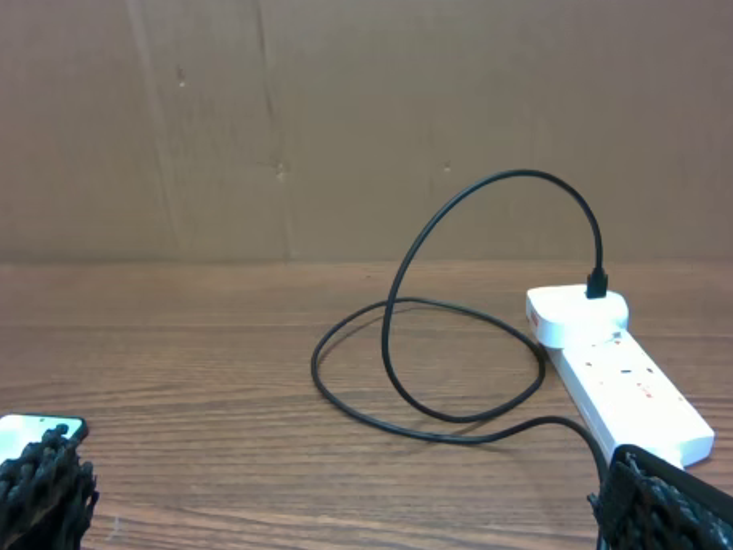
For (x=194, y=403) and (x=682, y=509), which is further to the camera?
(x=194, y=403)

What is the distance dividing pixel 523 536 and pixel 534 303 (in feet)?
0.59

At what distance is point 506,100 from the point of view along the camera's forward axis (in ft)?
1.78

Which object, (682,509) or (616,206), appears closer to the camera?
(682,509)

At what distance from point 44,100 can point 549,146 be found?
1.910ft

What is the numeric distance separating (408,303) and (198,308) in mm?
222

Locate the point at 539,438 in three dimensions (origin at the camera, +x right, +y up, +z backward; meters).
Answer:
(0.116, -0.110, -0.351)

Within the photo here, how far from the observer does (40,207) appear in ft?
2.19

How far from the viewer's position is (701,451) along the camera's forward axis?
0.32 metres

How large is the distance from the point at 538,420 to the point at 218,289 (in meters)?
0.38

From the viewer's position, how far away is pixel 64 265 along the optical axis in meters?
0.68

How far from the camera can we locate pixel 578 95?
1.751 ft

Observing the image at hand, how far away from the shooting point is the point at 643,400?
34.2 cm

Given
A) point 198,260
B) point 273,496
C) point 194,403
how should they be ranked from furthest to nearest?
1. point 198,260
2. point 194,403
3. point 273,496

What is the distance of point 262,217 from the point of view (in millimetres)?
633

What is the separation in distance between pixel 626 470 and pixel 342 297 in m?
0.47

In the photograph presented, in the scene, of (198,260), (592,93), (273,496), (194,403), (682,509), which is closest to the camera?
(682,509)

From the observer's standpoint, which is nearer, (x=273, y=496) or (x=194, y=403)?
(x=273, y=496)

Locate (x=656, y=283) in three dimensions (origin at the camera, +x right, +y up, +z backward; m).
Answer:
(0.298, -0.008, -0.539)

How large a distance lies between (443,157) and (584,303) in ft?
0.81

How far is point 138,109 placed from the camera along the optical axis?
1.951 ft

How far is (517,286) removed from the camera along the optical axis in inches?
21.67

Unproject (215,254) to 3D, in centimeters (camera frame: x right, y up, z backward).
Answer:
(-19.3, 2.7, -66.1)
